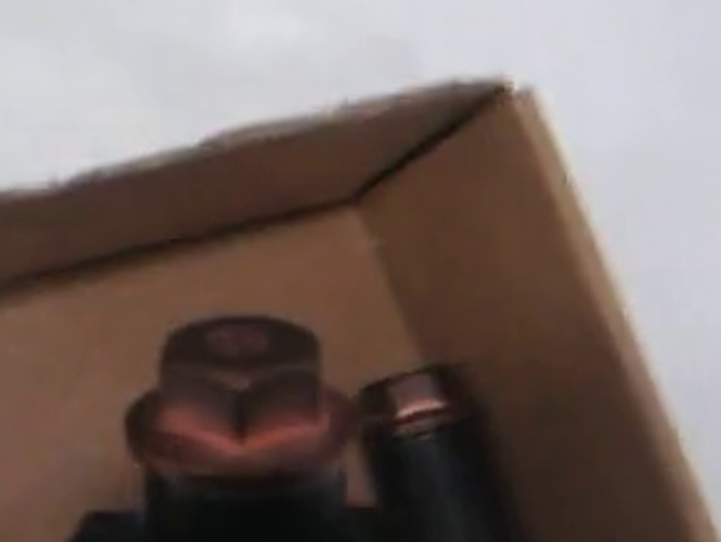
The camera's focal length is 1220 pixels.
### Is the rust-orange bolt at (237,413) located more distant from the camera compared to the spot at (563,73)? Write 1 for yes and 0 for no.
0

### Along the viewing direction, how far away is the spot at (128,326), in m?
0.212

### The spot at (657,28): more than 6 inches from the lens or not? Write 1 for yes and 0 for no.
1

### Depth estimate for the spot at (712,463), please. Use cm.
25.9

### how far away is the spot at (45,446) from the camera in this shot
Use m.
0.200

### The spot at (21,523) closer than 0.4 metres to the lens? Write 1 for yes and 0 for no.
1

